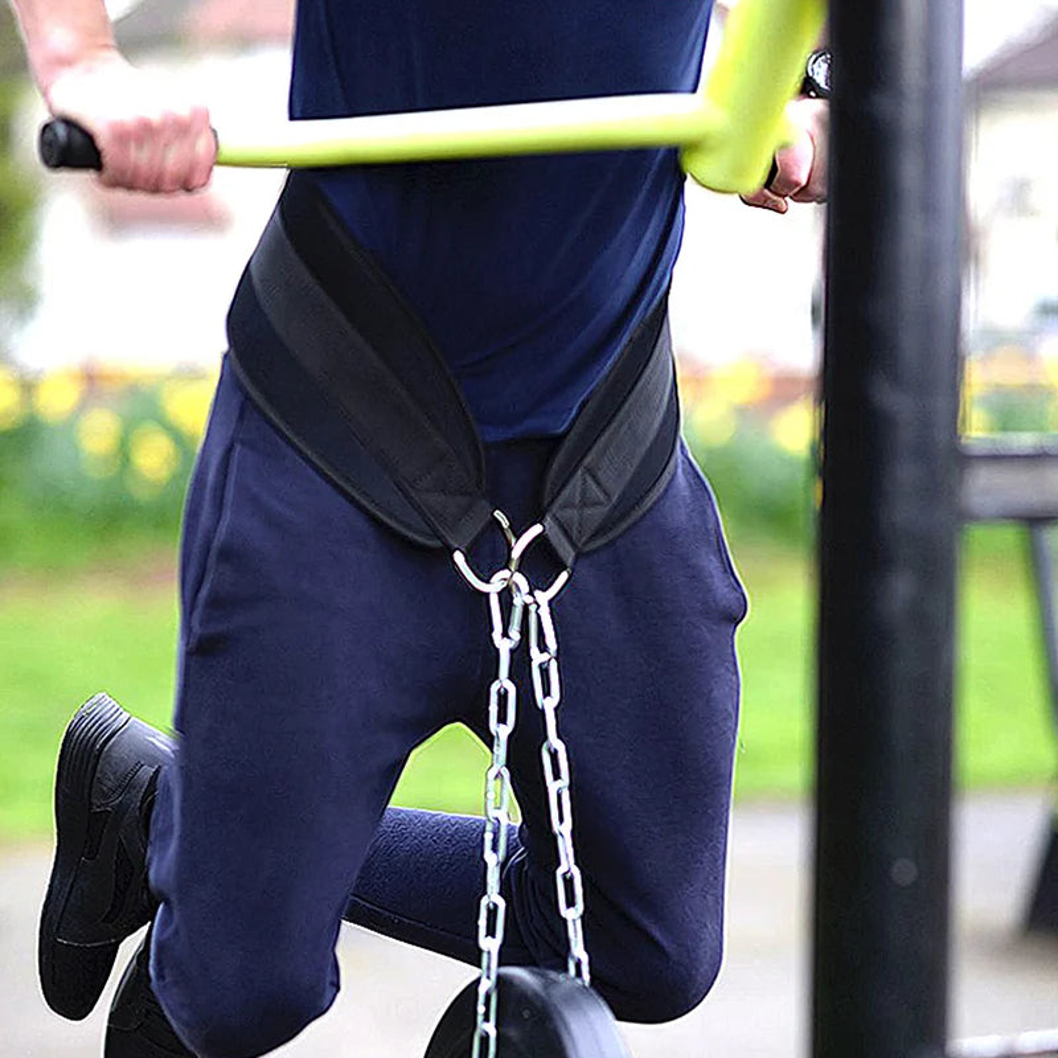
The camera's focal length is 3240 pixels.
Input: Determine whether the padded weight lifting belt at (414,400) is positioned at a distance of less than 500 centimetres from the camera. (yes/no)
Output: yes
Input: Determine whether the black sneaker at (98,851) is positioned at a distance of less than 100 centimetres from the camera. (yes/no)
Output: no
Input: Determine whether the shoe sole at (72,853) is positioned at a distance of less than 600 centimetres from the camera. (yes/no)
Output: yes
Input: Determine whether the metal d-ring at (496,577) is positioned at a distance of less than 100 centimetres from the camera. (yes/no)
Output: no
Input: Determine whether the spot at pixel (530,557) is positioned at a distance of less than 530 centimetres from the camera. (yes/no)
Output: yes
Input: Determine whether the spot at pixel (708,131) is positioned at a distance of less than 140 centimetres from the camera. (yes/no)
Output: no
